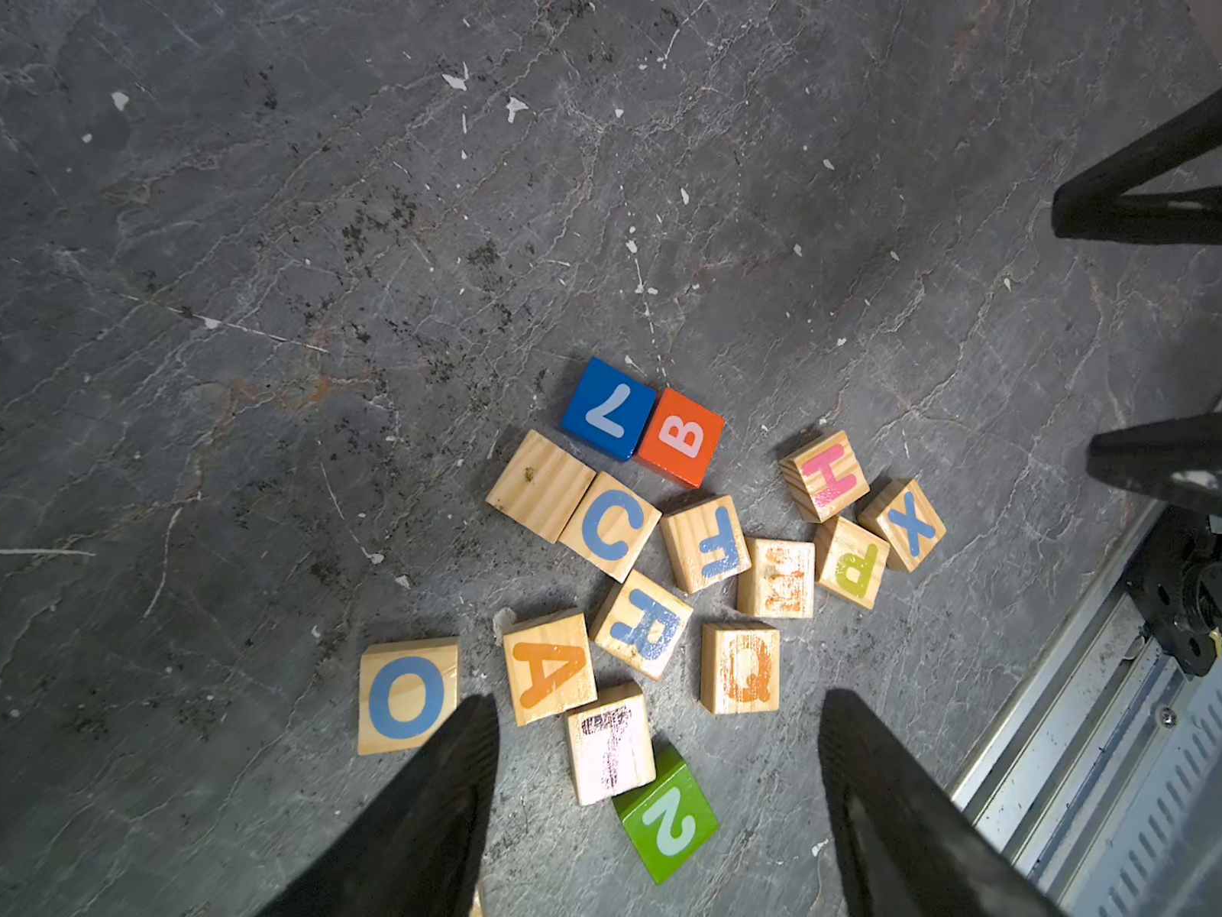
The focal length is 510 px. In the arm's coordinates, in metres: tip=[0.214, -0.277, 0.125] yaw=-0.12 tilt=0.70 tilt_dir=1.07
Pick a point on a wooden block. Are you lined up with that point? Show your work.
Wooden block: pixel (541, 485)
Where the gripper would land if lowered straight down: (579, 632)
Error right in the picture ≈ -0.015 m
Error up in the picture ≈ 0.050 m
Picture right, in the arm's axes = (cos(yaw), sin(yaw)) = (cos(-0.12), sin(-0.12)) = (0.993, -0.120)
Picture up, in the arm's axes = (-sin(yaw), cos(yaw)) = (0.120, 0.993)
Move = error right * picture right + error up * picture up = -0.015 * (0.993, -0.120) + 0.050 * (0.120, 0.993) = (-0.009, 0.051) m
New position = tip + move = (0.214, -0.277) + (-0.009, 0.051) = (0.205, -0.226) m
Distance to move = sqrt((-0.009)^2 + 0.051^2) = 0.052 m
Lined up (within 0.02 m)? 0.052 >= 0.02, so no
